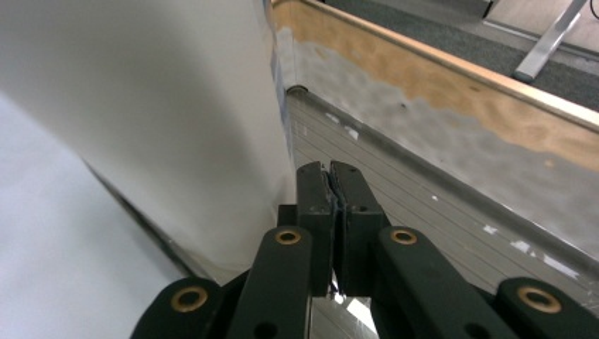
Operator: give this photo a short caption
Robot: A black gripper with closed fingers points down at a grey ribbed surface beside a large white panel.
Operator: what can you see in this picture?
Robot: Black gripper fingers with brass-coloured rings reach over a grey ribbed surface, with a big pale panel on the left, a wavy tan and grey wall on the right, and dark grey carpet beyond it.
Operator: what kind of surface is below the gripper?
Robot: It's a grey, ribbed surface with lines running along it and a few shiny reflections.
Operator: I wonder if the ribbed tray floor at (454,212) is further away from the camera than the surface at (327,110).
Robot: no
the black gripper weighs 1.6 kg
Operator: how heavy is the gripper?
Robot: The gripper weighs 1.6 kg.
